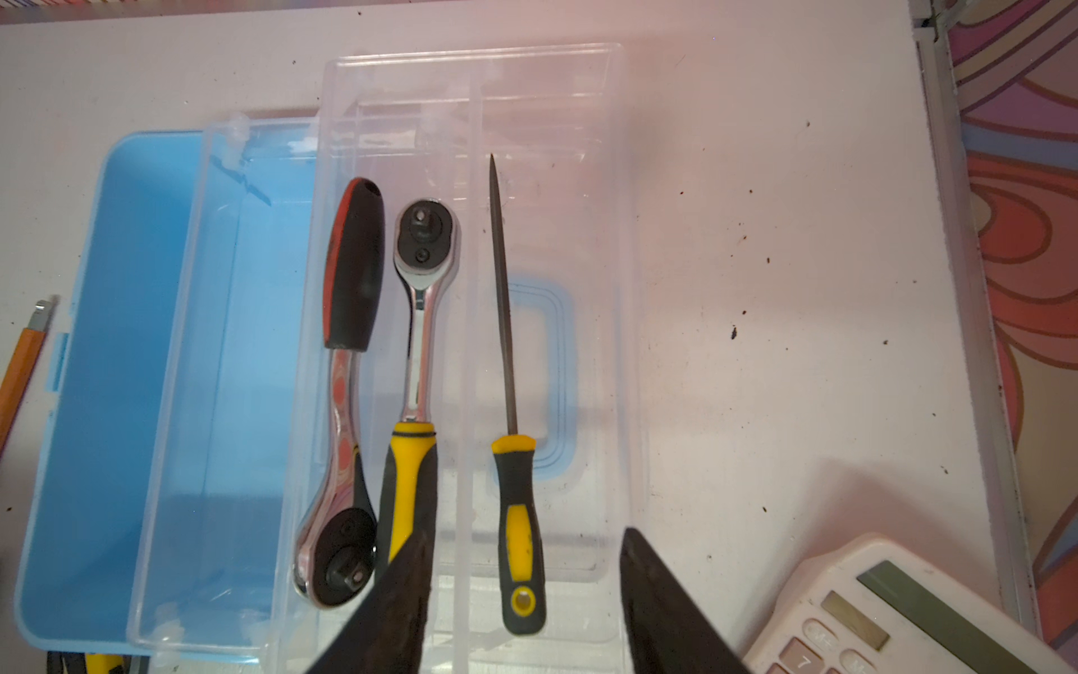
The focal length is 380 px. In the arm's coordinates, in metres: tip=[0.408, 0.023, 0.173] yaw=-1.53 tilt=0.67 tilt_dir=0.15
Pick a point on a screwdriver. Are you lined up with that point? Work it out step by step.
Screwdriver: at (522, 577)
Where the gripper would land if lowered straight down: (521, 519)
Error right in the image ≈ 0.000 m
Error up in the image ≈ -0.017 m
Image right, in the arm's axes = (cos(yaw), sin(yaw)) = (cos(-1.53), sin(-1.53)) = (0.041, -0.999)
Image up, in the arm's axes = (-sin(yaw), cos(yaw)) = (0.999, 0.041)
Move = error right · image right + error up · image up = 0.000 · (0.041, -0.999) + (-0.017) · (0.999, 0.041) = (-0.017, -0.001) m
Target = tip + move = (0.408, 0.023) + (-0.017, -0.001) = (0.391, 0.022) m
Length of the move = √((-0.017)² + (-0.001)²) = 0.017 m
Lined up (within 0.02 m)? 0.017 < 0.02, so yes
